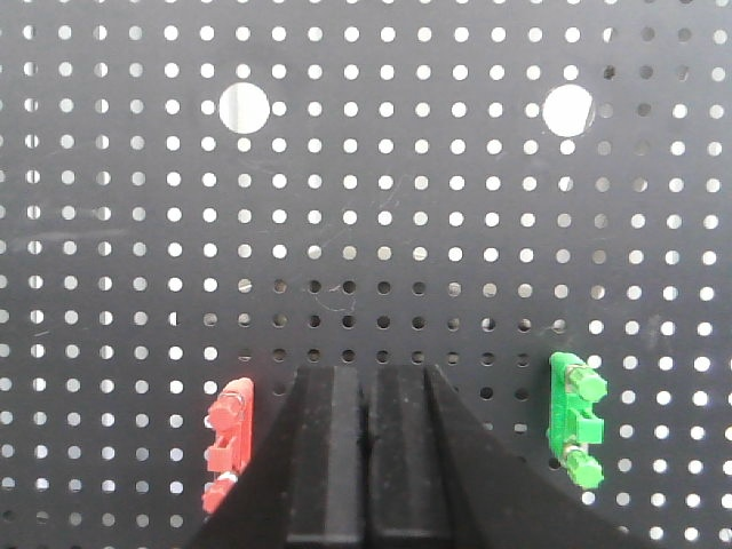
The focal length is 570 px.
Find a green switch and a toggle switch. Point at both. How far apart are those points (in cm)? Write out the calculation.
Green switch: pixel (574, 418), depth ≈ 23.2 cm
Toggle switch: pixel (230, 439), depth ≈ 24.2 cm
Offset in the image plane ≈ 14.3 cm
Depth offset = 24.2 - 23.2 = 1.0 cm
Straight-line distance = √(offset in the image plane² + depth offset²) = √(14.3² + 1.0²) = 14.3 cm
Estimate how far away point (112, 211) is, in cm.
26.2
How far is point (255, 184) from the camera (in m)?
0.261
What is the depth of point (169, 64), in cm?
25.8
